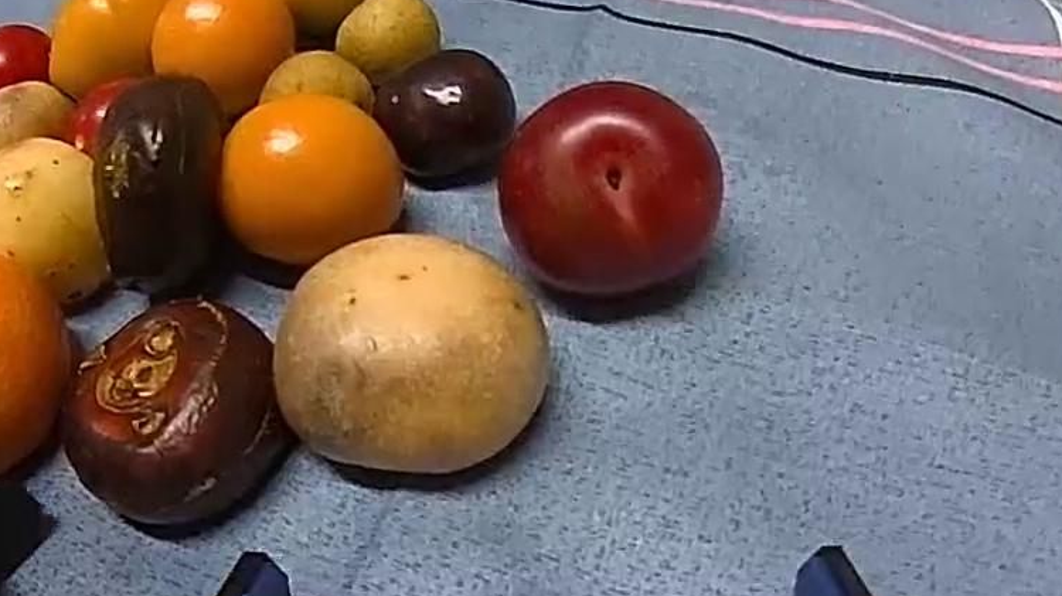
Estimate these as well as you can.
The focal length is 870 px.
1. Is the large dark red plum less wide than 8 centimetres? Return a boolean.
true
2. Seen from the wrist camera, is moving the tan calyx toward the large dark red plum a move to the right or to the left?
right
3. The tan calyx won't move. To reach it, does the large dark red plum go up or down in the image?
down
